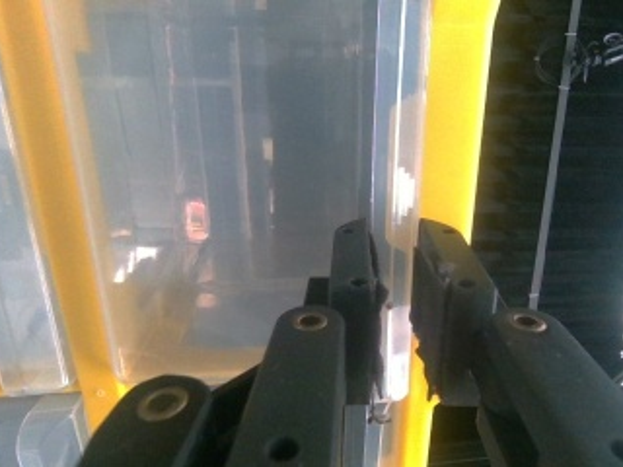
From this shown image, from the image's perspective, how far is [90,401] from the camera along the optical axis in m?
0.102

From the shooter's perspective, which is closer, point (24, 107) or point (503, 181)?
point (24, 107)

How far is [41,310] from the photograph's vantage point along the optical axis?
0.093 metres

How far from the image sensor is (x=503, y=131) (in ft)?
6.116

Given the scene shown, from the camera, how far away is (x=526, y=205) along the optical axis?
6.401 ft

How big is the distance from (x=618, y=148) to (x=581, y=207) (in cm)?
32.8

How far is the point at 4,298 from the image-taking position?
8.9cm

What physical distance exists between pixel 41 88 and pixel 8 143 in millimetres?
12

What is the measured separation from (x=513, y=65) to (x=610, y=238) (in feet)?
3.347

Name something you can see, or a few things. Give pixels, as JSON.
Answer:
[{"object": "clear drawer lip", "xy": [392, 209]}]

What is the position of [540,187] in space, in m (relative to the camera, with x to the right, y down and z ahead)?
(1.096, -0.220, 1.929)

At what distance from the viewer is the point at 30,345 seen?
0.095 metres

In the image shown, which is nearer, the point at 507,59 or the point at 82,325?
the point at 82,325

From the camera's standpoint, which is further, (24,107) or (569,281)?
(569,281)

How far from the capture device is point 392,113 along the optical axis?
8.2 cm

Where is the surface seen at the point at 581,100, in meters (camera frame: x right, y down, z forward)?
(1.248, -0.619, 1.839)

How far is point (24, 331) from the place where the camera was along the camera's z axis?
0.093 metres

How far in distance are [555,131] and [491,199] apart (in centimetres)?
42.8
